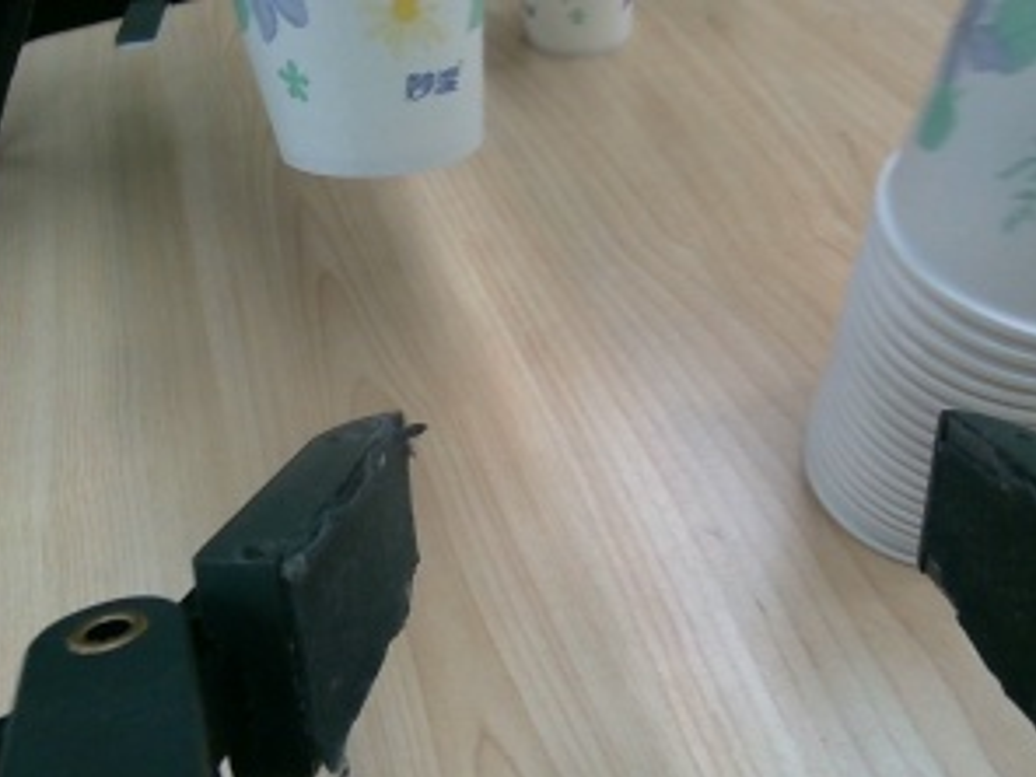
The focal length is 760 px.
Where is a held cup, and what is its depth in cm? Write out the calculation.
Position in the image: (376, 78)
Edges: (260, 89), (481, 89)
Apparent span = 481 − 260 = 221 px
True span ≈ 5.3 cm
Depth = focal length × true span / apparent span = 760 × 5.3 / 221 = 18.2 cm
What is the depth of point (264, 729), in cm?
6.4
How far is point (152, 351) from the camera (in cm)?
27.3
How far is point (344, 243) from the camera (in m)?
0.302
